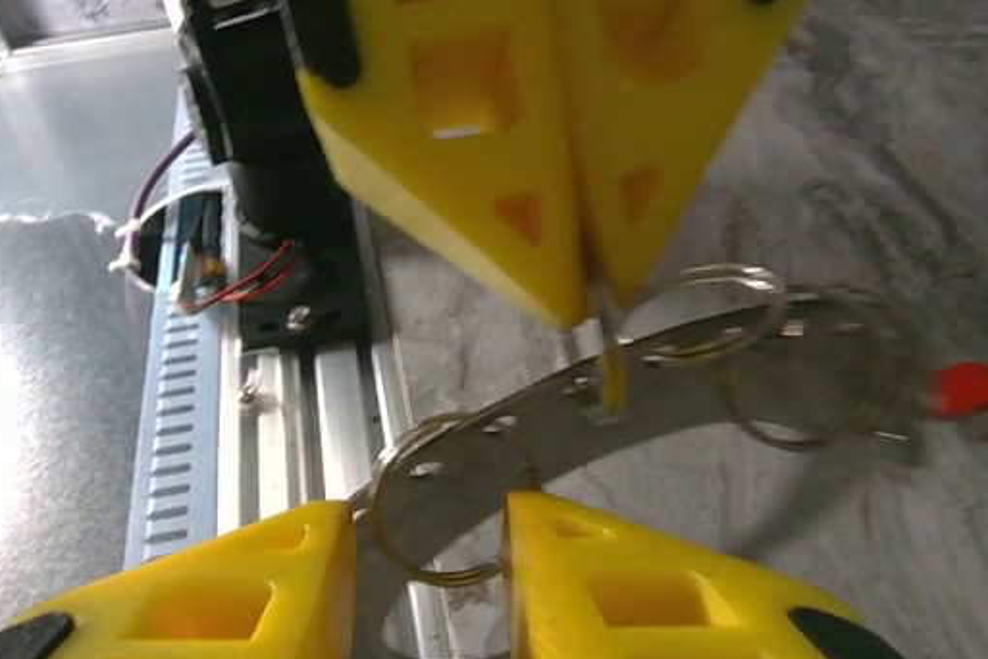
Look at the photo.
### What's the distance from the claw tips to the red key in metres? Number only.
0.351

